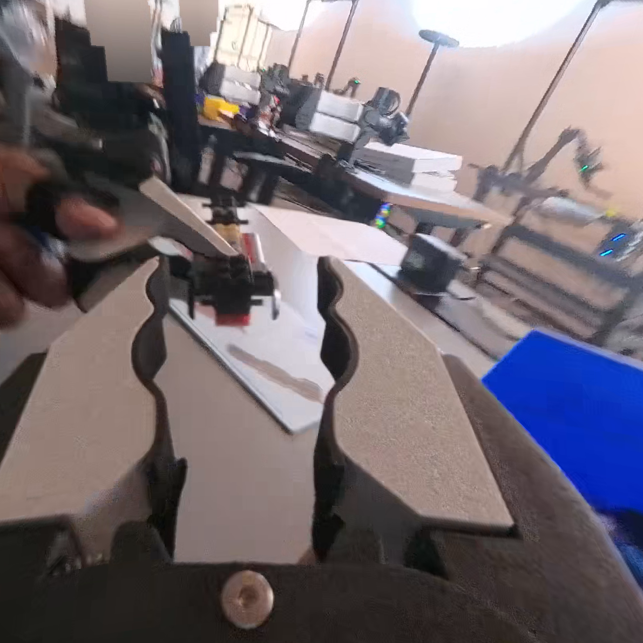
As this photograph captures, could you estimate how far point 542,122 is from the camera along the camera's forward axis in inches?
150.01

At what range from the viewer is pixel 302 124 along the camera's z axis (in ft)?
4.15

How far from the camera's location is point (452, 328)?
566mm

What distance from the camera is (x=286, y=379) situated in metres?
0.33

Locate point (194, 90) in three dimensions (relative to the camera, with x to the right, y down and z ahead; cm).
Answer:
(-37.7, -67.6, 119.0)

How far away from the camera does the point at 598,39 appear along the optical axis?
3.52 meters

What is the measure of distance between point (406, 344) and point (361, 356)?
12mm

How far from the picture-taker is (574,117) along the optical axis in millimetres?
3659

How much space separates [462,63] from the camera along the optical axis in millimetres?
4398

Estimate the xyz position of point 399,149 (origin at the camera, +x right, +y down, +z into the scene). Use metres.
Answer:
(0.303, -0.728, 1.867)

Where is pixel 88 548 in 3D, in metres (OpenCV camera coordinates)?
(-0.035, 0.034, 0.062)

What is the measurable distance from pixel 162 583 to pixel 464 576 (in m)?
0.04

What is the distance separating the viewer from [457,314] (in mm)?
615

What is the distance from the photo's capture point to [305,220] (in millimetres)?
767
